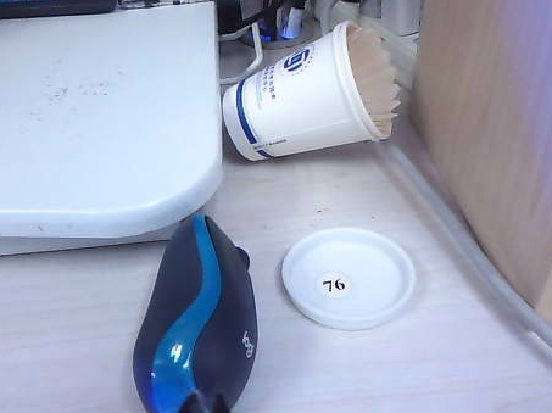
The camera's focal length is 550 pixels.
lens-to-spot at pixel (478,380) distance: 25.1 cm
the spot at pixel (249,401) depth: 24.7 cm
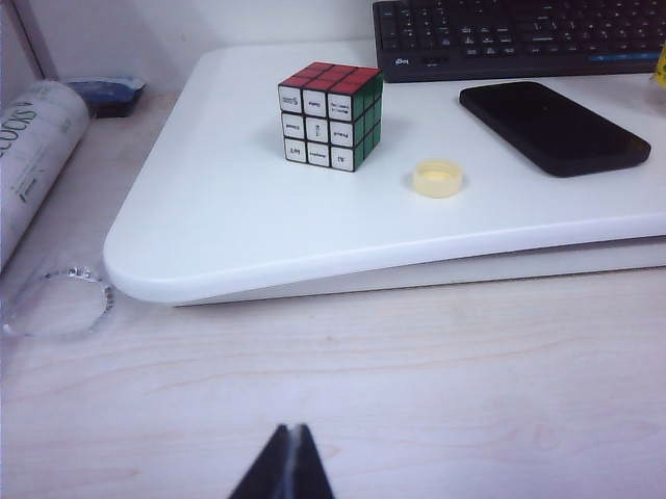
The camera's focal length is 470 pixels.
lens-to-spot at pixel (302,292) distance: 31.6 cm
the spot at pixel (219,151) depth: 38.7 cm
